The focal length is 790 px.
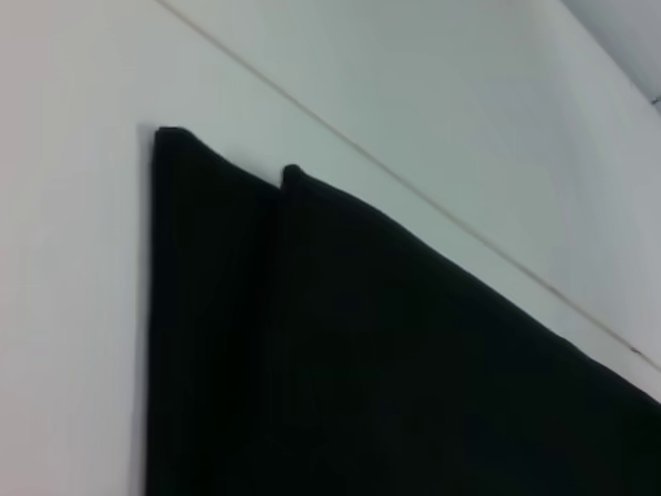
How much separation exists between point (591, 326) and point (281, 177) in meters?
0.296

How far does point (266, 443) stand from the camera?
8.71 inches

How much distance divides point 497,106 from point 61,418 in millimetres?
463

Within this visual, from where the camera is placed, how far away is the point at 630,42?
3.541 feet

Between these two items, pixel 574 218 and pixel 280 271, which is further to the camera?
pixel 574 218

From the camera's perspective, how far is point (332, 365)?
25.6cm

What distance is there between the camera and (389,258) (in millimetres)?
310

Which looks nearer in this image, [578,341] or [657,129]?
[578,341]

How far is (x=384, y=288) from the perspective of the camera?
30.2 centimetres

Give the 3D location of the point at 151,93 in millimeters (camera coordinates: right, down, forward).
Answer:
(-63, -55, 278)

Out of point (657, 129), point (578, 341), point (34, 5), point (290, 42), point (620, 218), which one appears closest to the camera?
point (34, 5)

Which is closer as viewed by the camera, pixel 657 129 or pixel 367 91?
pixel 367 91

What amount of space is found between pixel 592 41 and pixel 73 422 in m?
0.978

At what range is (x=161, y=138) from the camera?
0.857 feet

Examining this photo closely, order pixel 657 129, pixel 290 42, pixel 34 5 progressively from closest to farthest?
pixel 34 5, pixel 290 42, pixel 657 129

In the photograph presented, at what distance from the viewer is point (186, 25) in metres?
0.317

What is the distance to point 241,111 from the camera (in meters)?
0.318

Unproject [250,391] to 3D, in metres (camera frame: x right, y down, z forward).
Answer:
(-0.023, 0.041, 0.228)

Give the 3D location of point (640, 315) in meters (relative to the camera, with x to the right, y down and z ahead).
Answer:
(0.229, 0.050, 0.606)

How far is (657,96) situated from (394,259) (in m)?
0.972

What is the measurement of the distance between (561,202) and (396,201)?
246mm

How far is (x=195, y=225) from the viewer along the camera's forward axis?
0.253 metres

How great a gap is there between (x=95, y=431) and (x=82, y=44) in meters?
0.133
